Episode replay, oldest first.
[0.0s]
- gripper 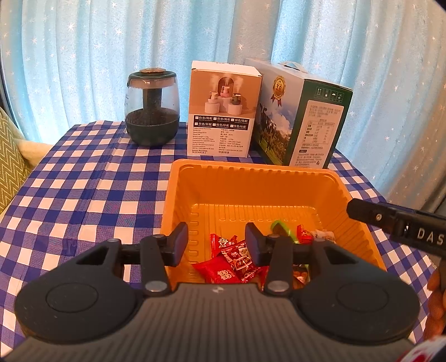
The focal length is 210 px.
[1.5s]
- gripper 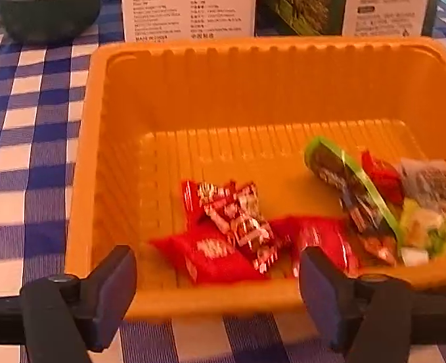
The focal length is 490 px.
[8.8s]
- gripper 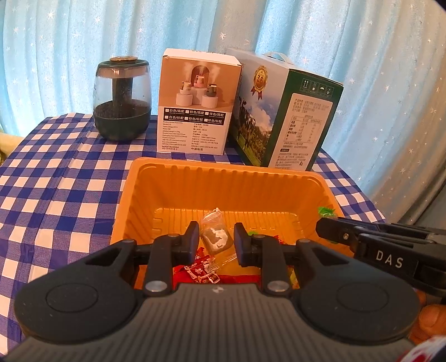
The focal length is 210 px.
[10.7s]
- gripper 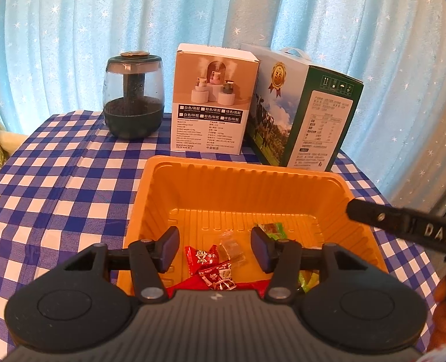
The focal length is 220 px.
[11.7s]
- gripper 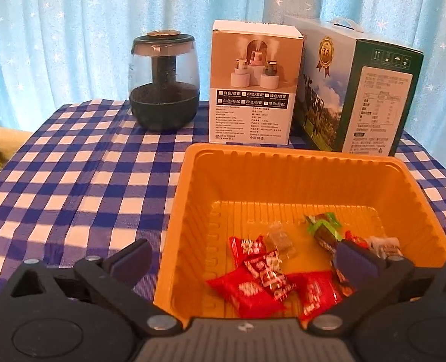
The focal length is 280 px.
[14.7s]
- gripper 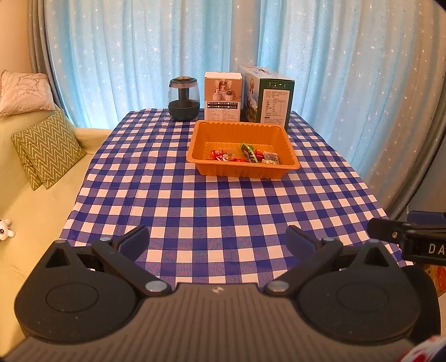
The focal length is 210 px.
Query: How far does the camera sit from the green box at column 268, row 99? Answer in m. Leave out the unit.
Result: 0.635
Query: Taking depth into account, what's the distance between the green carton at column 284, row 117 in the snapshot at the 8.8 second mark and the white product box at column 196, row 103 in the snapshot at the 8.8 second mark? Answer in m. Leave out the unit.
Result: 0.149
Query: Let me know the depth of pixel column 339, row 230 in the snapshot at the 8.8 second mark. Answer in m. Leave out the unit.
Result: 0.154
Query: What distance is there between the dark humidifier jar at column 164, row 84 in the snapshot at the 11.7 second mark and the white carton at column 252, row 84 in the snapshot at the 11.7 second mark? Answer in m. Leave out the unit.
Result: 0.146
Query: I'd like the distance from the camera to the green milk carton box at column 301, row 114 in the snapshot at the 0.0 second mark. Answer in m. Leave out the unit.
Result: 0.321
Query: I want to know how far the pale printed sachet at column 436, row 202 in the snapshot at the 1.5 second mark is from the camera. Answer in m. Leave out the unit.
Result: 0.293
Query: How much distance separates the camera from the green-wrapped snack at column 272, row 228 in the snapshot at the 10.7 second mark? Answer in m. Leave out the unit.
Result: 0.262
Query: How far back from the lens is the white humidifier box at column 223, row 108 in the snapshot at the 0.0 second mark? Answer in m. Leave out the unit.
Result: 0.384
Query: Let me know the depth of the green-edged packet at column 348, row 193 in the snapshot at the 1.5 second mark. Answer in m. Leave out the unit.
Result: 0.296
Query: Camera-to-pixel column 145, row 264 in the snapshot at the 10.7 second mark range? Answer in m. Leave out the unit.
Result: 0.076
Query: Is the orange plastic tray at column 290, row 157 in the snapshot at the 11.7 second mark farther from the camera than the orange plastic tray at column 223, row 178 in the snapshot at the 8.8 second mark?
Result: Yes.
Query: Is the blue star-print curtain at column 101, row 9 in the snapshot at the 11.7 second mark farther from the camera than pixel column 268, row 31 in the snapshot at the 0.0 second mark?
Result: Yes.
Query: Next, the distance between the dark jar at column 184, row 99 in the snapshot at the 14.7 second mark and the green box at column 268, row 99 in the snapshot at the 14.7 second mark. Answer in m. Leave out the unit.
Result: 0.318
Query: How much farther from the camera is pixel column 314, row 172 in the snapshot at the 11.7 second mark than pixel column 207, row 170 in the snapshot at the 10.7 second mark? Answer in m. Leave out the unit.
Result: 0.063
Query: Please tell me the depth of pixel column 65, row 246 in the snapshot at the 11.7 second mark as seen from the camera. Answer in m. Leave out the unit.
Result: 0.278
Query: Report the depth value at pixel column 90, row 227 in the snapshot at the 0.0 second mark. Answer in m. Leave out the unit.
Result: 0.257
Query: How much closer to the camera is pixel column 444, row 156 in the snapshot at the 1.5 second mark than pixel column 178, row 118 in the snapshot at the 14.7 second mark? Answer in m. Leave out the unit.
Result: 0.438
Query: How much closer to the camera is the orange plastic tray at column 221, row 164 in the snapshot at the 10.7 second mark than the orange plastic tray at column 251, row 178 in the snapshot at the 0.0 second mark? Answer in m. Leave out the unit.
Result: 0.048
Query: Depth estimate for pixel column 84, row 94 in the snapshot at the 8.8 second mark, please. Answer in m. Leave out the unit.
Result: 0.619
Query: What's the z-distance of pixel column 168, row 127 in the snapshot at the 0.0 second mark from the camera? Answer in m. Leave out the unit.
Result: 0.432
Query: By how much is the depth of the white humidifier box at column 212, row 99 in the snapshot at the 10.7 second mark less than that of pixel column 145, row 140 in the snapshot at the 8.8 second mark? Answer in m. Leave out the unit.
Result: 0.071
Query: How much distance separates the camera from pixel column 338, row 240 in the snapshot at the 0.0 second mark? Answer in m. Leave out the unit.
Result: 0.270
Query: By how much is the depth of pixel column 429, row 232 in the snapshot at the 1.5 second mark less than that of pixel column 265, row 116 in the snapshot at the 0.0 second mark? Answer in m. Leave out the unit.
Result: 0.154
